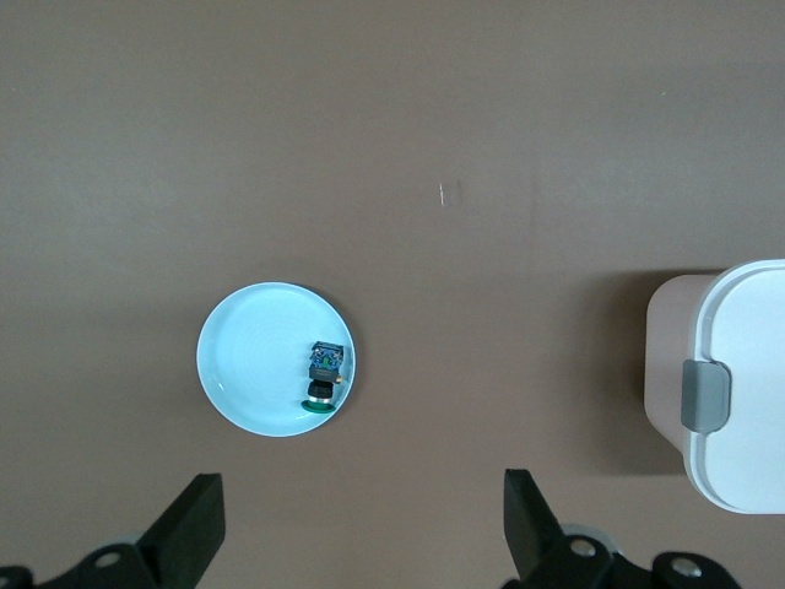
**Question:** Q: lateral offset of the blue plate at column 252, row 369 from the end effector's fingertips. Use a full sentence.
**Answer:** Centering the tool tip on the blue plate at column 252, row 369 calls for a sideways translation of 16.3 cm left.

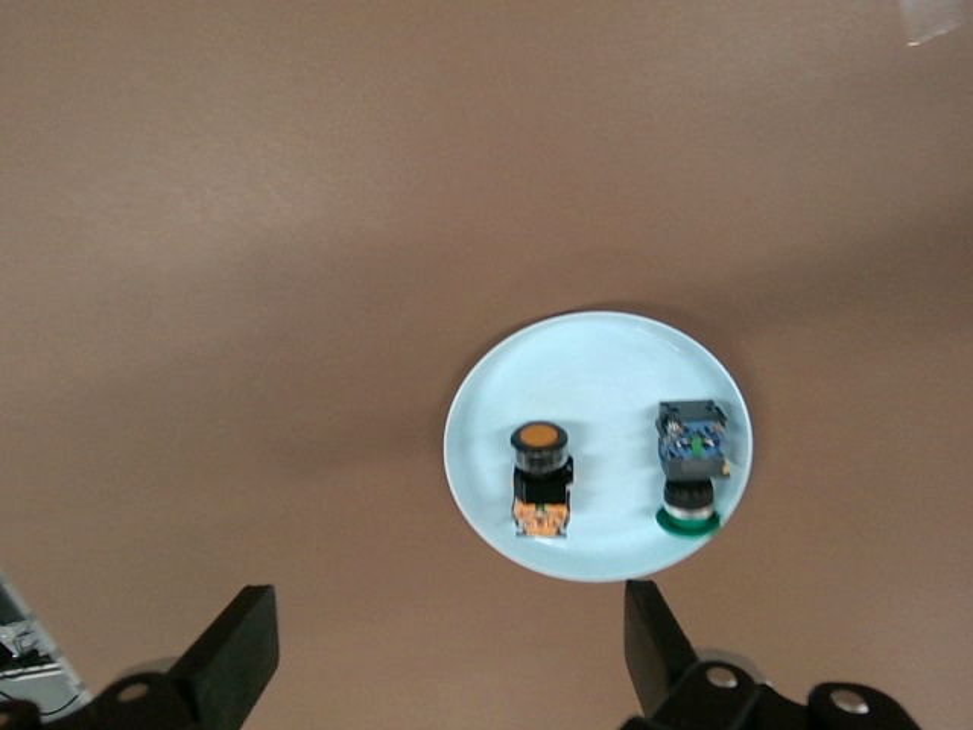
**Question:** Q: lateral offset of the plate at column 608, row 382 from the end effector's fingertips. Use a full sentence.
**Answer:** Centering the tool tip on the plate at column 608, row 382 calls for a sideways translation of 8.0 cm right.

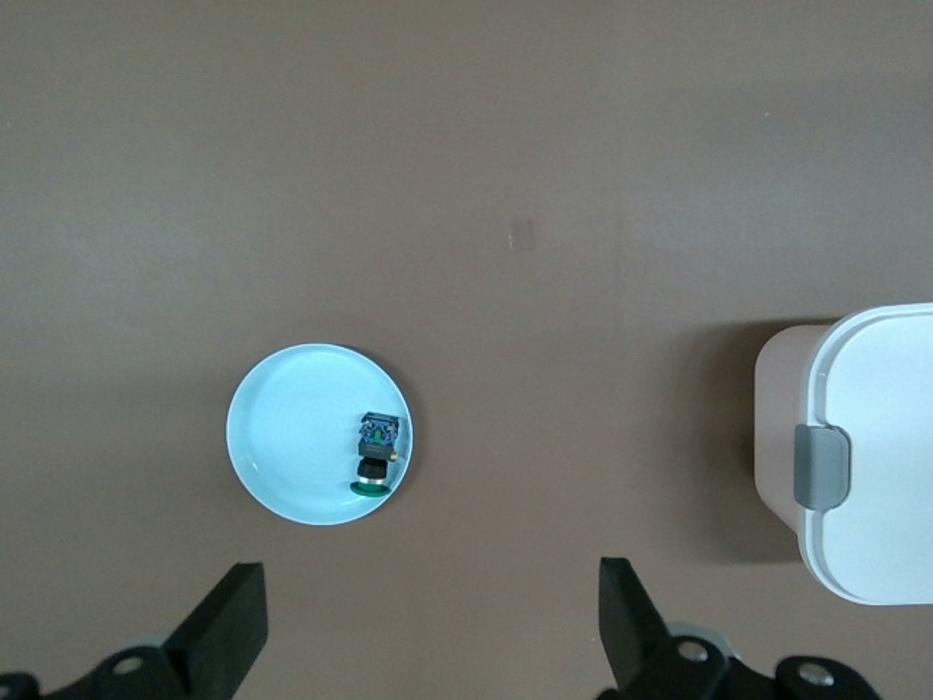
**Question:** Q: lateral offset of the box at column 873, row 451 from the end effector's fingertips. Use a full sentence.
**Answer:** Centering the tool tip on the box at column 873, row 451 calls for a sideways translation of 31.8 cm right.

